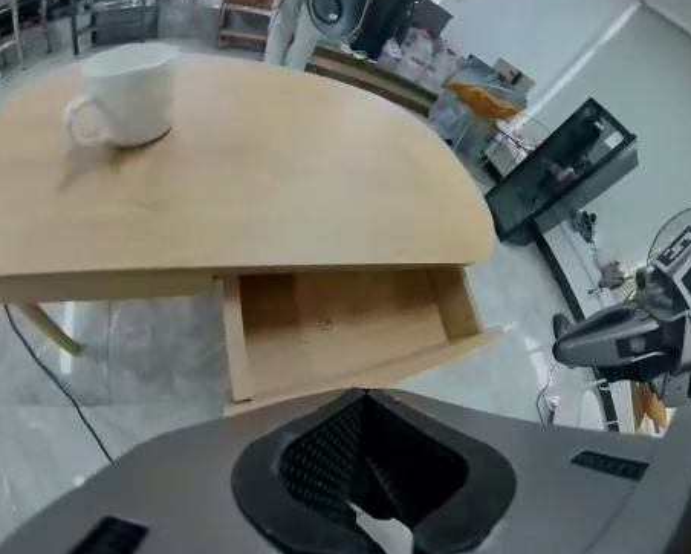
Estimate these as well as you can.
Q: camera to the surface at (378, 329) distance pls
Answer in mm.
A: 340
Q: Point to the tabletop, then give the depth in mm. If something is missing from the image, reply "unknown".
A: (231, 156), 243 mm
